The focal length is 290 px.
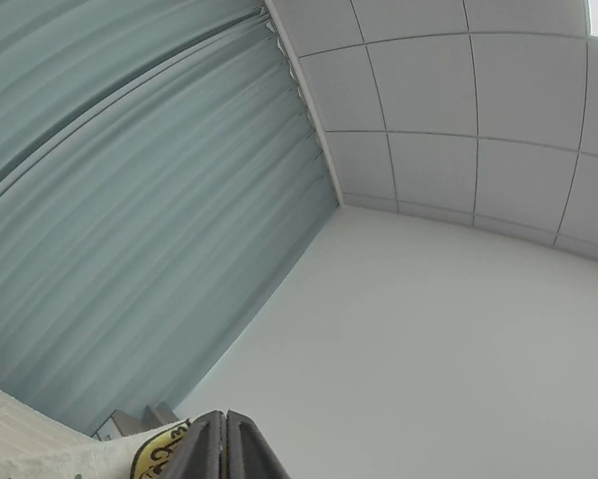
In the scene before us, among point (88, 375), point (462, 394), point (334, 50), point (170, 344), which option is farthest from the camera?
point (334, 50)

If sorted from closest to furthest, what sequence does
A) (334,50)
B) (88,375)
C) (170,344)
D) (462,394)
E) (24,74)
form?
1. (24,74)
2. (88,375)
3. (462,394)
4. (170,344)
5. (334,50)

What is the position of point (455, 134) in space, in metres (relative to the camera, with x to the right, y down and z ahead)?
(1.002, -0.652, 1.778)

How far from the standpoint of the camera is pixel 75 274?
109.7cm

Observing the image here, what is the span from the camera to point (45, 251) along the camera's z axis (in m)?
0.97

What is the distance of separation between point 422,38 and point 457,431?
6.564 ft

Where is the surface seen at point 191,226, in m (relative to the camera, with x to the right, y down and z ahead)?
(-0.601, -0.079, 1.592)

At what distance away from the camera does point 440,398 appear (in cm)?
138.3

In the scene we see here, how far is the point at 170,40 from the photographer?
1.25 metres

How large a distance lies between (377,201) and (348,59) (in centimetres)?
118.7

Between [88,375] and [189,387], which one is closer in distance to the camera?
[88,375]

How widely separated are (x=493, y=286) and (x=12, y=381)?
2751mm

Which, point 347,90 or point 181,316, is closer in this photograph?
point 181,316

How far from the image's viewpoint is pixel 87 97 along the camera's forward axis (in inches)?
39.28

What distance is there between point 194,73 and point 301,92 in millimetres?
931

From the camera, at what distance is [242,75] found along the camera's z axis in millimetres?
1670

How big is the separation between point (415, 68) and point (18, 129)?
2.04 meters

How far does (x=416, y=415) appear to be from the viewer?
135.5 centimetres

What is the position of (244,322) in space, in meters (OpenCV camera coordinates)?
(-0.394, 0.617, 2.122)

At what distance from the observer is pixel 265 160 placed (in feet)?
6.46

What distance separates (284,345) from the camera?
1911 millimetres

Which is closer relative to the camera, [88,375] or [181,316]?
[88,375]

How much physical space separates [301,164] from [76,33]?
5.623 ft
